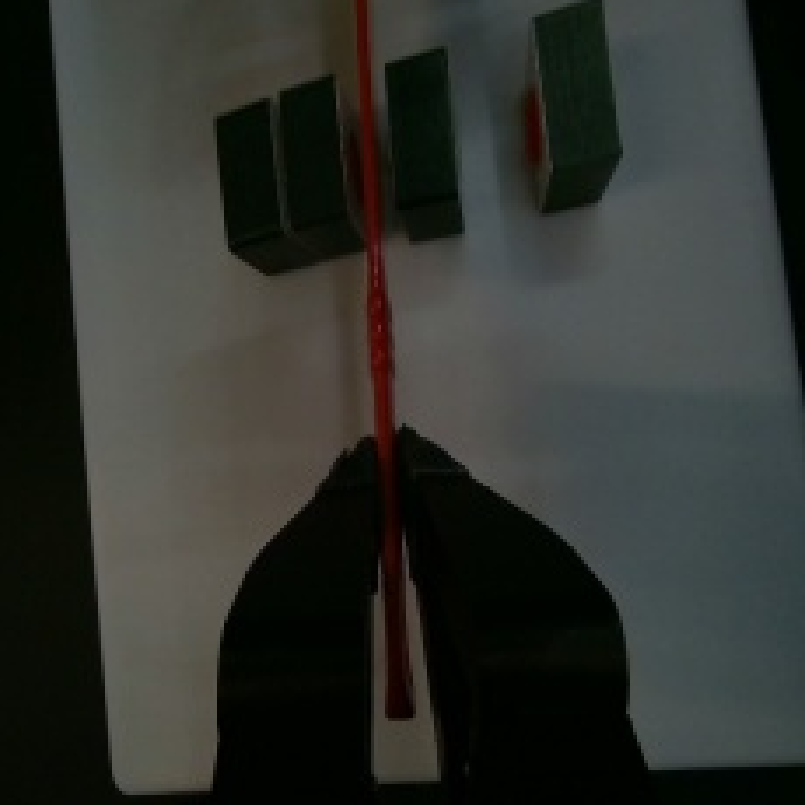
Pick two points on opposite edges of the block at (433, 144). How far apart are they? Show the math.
True size ≈ 2.0 cm
Endpoints: (394, 148), (457, 143)
Size in the image = √((457 - 394)² + (148 - 143)²) = 63 px
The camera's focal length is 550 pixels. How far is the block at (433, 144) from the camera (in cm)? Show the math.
Depth = focal length · true size / size in the image = 550 · 2.0 / 63 = 17.5 cm
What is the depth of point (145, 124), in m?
0.24
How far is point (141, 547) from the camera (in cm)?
23.5
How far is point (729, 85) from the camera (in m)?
0.19
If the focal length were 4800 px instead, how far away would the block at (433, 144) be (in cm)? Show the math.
Depth = focal length · true size / size in the image = 4800 · 2.0 / 63 = 152.4 cm
